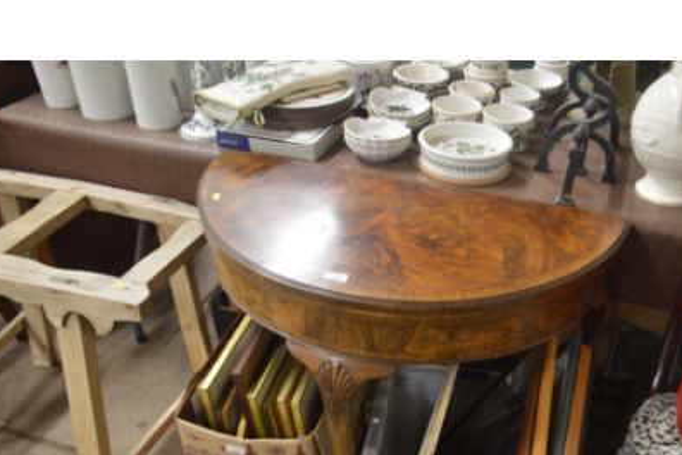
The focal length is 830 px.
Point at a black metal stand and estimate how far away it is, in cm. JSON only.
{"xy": [582, 128], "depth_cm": 163.8}
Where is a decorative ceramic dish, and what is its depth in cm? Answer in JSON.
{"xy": [465, 154], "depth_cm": 172.5}
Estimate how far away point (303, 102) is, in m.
1.857
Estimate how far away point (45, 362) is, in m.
2.461
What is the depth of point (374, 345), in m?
1.487
